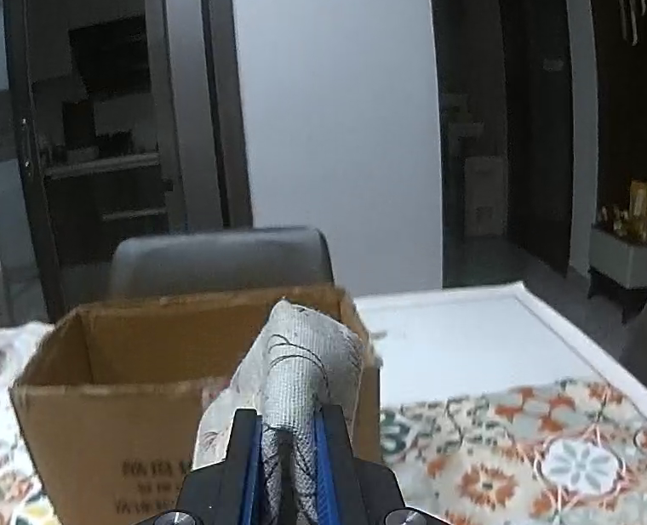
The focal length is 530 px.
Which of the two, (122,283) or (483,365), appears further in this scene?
(122,283)

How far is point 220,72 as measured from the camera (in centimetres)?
145.4

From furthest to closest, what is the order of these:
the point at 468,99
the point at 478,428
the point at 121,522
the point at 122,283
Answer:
the point at 468,99, the point at 122,283, the point at 478,428, the point at 121,522

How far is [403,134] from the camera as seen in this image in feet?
5.03

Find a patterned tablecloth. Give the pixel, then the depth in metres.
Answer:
(559, 465), 0.400 metres

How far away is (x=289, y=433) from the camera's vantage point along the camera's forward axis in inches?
4.30

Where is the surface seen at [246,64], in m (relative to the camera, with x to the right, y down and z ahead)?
(-0.217, -0.578, 1.441)

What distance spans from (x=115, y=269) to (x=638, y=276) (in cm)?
222.5

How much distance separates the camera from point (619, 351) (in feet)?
6.46

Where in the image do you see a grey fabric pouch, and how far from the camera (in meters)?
(304, 379), 0.122 meters

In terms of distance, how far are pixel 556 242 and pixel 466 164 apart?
876mm

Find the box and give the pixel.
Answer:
(117, 439)

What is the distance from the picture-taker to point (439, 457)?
1.417ft

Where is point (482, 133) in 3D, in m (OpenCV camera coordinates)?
(1.154, -0.936, 3.606)

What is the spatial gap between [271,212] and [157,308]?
3.840 ft

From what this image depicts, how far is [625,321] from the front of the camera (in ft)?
7.28

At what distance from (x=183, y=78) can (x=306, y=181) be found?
0.54 m

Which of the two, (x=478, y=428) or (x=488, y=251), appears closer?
(x=478, y=428)

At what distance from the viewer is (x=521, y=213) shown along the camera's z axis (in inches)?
135.49

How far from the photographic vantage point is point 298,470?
0.10 metres
